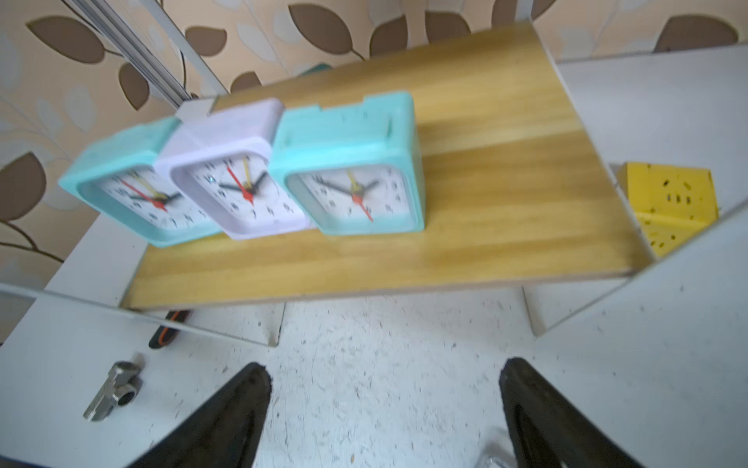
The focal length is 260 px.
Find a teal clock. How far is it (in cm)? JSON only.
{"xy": [346, 166], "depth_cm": 10.4}
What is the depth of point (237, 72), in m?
0.56
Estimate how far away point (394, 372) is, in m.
0.26
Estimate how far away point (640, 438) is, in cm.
20.3
